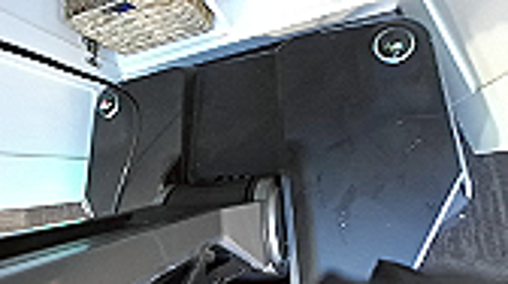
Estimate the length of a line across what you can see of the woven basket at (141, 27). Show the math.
True size ~ 32.2 cm
Endpoints: (74, 27), (210, 27)
Size in pixels = 210 - 74 = 136 px
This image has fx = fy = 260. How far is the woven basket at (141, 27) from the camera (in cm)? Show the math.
Distance from the camera = focal length * true size / size in pixels = 260 * 32.2 / 136 = 61.6 cm
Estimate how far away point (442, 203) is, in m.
0.330
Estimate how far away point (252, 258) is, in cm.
28.2
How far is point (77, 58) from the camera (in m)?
0.666
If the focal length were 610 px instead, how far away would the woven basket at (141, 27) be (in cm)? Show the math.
Distance from the camera = focal length * true size / size in pixels = 610 * 32.2 / 136 = 144.4 cm
